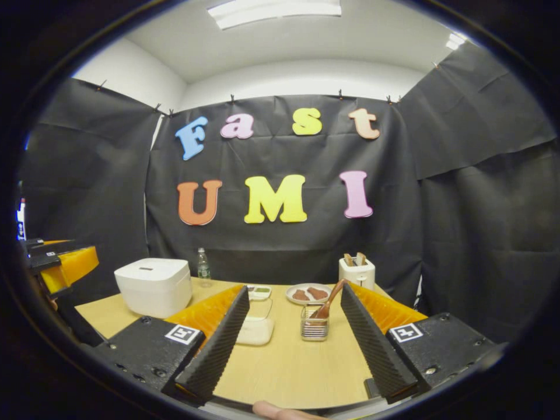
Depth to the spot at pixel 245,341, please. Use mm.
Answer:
370
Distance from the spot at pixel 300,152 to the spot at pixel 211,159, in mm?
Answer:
576
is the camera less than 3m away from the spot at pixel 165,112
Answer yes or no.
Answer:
yes
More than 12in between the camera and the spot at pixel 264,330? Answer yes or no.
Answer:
yes
